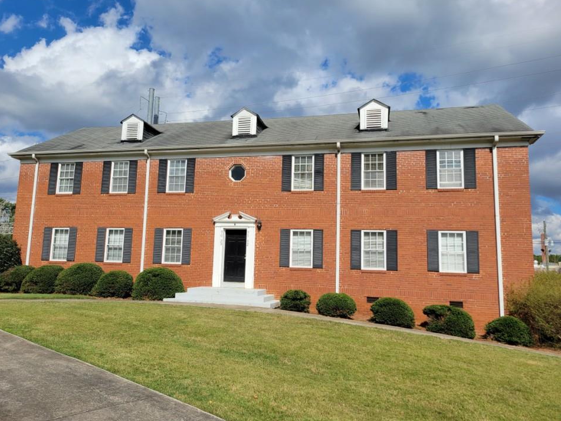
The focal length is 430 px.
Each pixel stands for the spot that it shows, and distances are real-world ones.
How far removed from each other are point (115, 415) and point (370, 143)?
42.3 feet

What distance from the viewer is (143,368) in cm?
641

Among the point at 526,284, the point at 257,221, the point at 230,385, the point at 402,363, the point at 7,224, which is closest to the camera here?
the point at 230,385

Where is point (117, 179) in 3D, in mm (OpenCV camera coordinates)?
(-6903, -1328, 18145)

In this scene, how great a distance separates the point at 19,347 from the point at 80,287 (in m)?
9.33

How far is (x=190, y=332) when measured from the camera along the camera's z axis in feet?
30.4

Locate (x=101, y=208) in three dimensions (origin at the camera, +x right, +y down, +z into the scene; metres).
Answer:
(-7.50, -0.10, 17.96)

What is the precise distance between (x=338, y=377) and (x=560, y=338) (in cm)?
833

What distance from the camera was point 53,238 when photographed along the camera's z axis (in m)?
18.3

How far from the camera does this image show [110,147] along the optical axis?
18.6 m

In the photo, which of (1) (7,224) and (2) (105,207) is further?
(1) (7,224)

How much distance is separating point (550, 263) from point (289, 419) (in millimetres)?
77725

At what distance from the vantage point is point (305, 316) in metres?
12.7

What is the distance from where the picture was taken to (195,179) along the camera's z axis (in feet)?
56.8

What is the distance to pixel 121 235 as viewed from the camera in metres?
17.7

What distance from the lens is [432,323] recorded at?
12727 millimetres

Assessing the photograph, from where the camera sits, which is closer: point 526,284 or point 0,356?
point 0,356

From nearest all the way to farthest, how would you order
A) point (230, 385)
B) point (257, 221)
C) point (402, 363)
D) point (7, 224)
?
point (230, 385), point (402, 363), point (257, 221), point (7, 224)

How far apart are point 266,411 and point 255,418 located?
270 mm

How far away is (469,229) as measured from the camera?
47.5 feet

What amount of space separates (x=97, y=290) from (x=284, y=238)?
7097 mm

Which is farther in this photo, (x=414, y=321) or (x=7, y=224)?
(x=7, y=224)

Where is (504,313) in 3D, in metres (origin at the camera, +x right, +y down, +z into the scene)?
(7.03, 3.24, 13.75)
